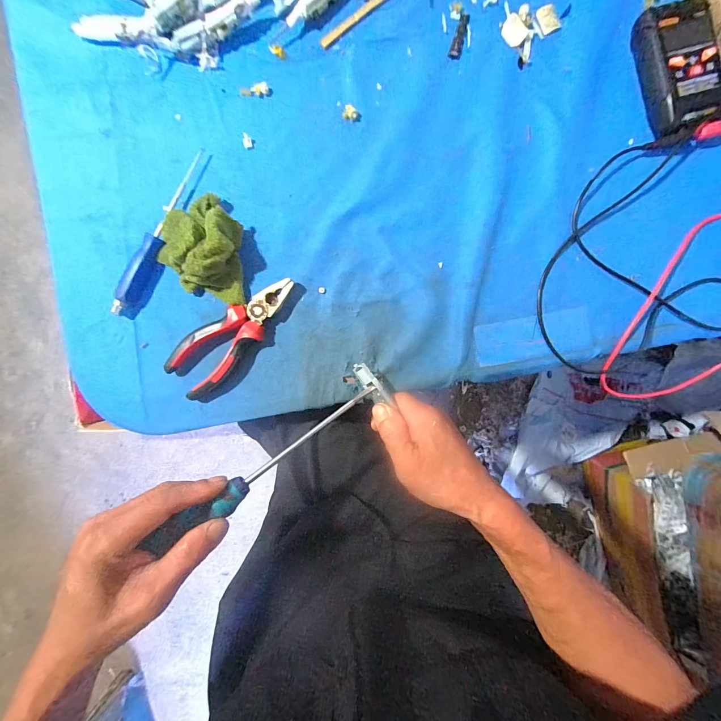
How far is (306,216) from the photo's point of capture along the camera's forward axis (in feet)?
1.140

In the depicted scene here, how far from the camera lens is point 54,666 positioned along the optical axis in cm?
21.8

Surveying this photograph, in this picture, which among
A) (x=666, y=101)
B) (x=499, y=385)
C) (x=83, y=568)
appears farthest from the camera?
(x=499, y=385)

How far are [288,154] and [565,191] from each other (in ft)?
0.935

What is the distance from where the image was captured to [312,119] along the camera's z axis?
34.3cm

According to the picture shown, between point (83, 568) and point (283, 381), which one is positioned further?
point (283, 381)

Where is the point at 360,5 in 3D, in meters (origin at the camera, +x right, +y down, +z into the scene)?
(0.000, -0.364, 0.337)

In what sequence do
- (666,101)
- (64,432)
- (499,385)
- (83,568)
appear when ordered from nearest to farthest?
(83,568) → (666,101) → (499,385) → (64,432)

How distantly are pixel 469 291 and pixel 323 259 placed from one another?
153 mm

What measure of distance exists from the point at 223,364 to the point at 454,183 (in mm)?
297

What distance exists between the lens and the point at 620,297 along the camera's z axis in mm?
320

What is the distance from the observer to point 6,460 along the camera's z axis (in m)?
1.045

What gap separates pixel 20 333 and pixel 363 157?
51.71 inches

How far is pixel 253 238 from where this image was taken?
0.348 metres

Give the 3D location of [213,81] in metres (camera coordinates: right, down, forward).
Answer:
(-0.156, -0.296, 0.349)

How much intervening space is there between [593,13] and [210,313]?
1.596ft

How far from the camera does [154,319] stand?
1.161ft

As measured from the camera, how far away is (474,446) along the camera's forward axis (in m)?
0.950

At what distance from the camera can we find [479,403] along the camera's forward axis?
0.949 meters

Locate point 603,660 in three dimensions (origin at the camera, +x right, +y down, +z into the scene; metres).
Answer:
(0.184, 0.228, 0.249)

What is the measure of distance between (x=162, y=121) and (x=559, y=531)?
123.1 centimetres

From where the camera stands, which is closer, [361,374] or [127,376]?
[361,374]

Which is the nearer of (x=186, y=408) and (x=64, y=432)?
(x=186, y=408)
